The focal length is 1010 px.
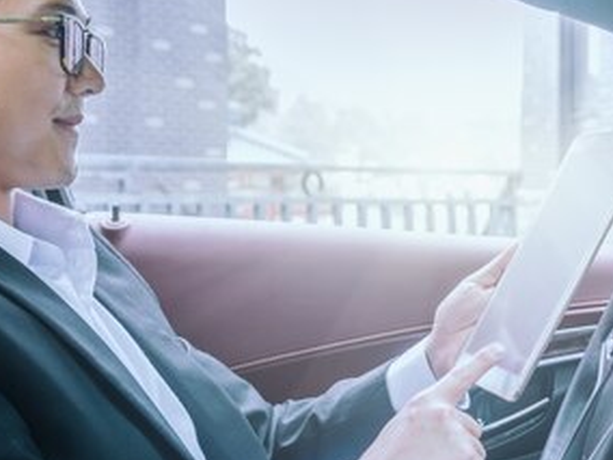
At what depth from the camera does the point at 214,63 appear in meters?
8.86

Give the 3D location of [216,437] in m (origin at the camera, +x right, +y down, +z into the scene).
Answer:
(-0.11, 0.24, 1.19)

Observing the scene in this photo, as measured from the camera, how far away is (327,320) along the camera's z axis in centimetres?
200

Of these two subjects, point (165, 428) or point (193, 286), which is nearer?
point (165, 428)

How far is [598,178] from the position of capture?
1.16 m

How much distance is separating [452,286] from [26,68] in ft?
3.71

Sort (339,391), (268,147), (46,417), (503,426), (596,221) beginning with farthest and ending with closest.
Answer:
1. (268,147)
2. (503,426)
3. (339,391)
4. (596,221)
5. (46,417)

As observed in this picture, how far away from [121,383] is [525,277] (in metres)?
0.51

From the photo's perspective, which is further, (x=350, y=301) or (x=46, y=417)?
(x=350, y=301)

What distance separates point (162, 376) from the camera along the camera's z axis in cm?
123

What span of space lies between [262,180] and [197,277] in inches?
200

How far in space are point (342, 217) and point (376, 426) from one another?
171 inches

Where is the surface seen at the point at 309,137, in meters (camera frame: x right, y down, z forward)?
(0.03, -0.75, 8.30)

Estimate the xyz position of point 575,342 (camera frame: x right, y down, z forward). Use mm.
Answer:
(522, 218, 1950)

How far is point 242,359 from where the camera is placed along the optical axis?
6.48 ft

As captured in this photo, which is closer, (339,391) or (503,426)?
(339,391)

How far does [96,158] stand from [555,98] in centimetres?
358

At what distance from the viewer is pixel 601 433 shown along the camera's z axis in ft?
3.26

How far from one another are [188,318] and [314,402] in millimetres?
555

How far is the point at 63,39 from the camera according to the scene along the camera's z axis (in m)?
1.15

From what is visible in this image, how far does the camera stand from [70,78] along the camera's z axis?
1156 mm

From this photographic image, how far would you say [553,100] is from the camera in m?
8.06

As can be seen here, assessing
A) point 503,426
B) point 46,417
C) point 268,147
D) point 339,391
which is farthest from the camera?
point 268,147
